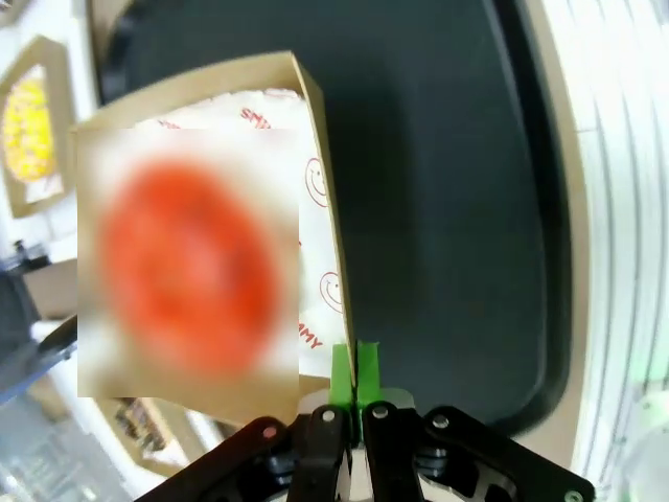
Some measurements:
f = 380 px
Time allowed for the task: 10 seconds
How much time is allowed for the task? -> 10 seconds
what is distance between the small brown cardboard tray at (322, 189) and the spot at (556, 59)
In millimeters, please. -> 132mm
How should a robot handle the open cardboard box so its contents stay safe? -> Hold it gently by its wall and keep it level so nothing slides out or gets crushed.
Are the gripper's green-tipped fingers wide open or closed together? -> Closed together, or nearly so
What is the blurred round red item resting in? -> A paper-lined cardboard box
